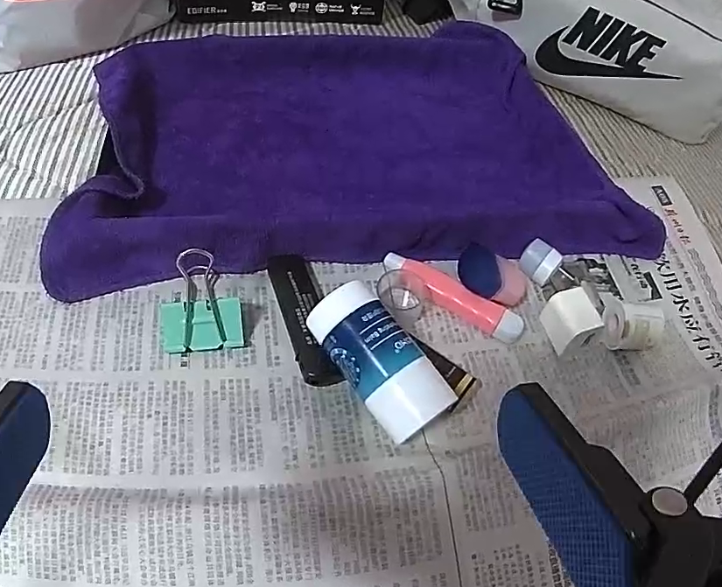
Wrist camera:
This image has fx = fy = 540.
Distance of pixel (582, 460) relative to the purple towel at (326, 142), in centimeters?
~32.4cm
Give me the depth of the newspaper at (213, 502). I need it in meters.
Its depth is about 0.217m.
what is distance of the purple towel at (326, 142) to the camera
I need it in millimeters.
The purple towel at (326, 142) sits about 372mm away.
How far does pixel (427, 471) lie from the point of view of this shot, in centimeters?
24.2cm or so.
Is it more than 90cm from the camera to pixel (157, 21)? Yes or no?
no
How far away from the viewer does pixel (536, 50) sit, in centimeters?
Depth: 44.2cm.
